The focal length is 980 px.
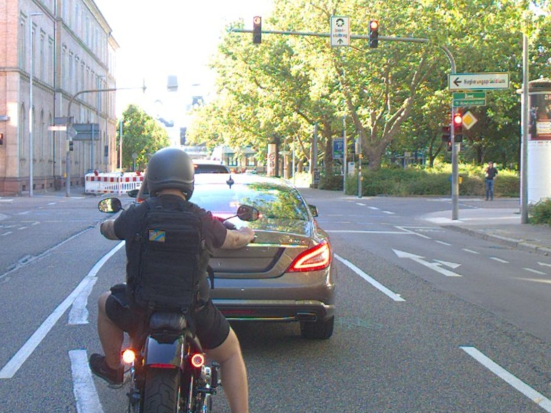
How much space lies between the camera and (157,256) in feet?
16.0

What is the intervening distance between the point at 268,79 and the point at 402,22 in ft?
68.3

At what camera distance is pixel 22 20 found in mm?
49039

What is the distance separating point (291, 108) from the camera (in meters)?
76.0

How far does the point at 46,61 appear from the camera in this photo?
56.1m

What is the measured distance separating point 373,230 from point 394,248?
5819 millimetres

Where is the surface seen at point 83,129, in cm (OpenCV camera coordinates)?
(-1258, -480, 6385)

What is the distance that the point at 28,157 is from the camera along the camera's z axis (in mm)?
50614

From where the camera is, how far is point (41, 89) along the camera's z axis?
54.2m

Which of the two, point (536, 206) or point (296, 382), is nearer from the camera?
point (296, 382)

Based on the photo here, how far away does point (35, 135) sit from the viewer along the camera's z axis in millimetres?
52950

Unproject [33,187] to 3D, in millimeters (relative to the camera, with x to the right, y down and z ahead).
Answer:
(-11970, -905, 47923)

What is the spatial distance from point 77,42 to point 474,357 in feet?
206

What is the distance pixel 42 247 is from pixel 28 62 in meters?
33.5

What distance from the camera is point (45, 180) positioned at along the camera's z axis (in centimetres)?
5601

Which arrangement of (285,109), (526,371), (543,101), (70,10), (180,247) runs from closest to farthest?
(180,247), (526,371), (543,101), (70,10), (285,109)

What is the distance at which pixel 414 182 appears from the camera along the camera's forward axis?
5391 cm

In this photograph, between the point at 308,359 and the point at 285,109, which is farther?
the point at 285,109

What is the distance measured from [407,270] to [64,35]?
50174 millimetres

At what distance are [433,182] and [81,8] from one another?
30867 millimetres

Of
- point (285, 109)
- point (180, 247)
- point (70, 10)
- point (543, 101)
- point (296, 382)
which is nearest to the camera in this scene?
point (180, 247)

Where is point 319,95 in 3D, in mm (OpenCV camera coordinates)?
(2632, -6421, 59345)
